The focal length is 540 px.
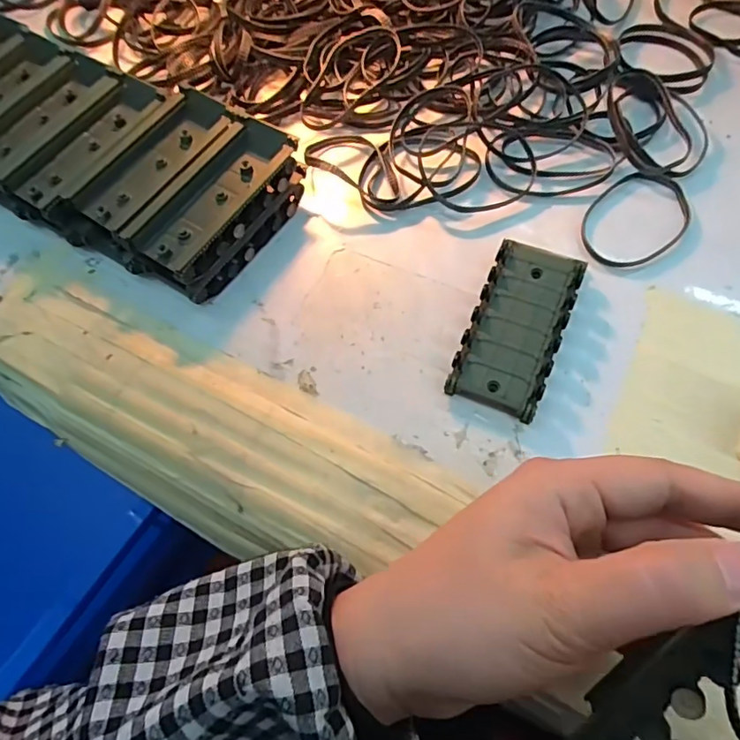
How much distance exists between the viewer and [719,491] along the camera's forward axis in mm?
174

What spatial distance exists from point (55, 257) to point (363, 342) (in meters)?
0.19

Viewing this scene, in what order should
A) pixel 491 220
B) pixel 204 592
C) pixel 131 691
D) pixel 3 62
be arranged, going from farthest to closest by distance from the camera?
pixel 3 62 > pixel 491 220 > pixel 204 592 > pixel 131 691

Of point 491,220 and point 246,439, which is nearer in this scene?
point 246,439

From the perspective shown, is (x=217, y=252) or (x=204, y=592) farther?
(x=217, y=252)

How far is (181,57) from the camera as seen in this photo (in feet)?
1.20

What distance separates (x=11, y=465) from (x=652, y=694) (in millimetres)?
831

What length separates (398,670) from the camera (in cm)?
15.5

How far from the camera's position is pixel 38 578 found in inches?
29.67

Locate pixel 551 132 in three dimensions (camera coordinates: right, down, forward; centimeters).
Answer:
(10.8, -14.1, 31.8)

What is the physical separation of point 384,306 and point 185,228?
0.364 ft

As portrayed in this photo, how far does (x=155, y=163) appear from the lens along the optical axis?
0.30 m

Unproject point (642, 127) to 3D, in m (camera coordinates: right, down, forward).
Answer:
(0.164, -0.146, 0.323)

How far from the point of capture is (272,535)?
0.23 metres

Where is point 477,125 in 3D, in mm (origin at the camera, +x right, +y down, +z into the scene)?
(61, -139, 304)

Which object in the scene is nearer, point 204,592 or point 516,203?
point 204,592

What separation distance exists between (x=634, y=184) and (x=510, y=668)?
0.27 metres

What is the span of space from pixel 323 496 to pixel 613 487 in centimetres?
11.6

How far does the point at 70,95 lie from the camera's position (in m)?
0.33

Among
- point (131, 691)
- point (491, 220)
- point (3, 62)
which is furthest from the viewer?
point (3, 62)

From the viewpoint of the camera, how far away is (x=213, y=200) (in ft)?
0.94

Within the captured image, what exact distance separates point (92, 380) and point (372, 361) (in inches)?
5.52

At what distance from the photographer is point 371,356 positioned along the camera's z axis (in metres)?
0.27
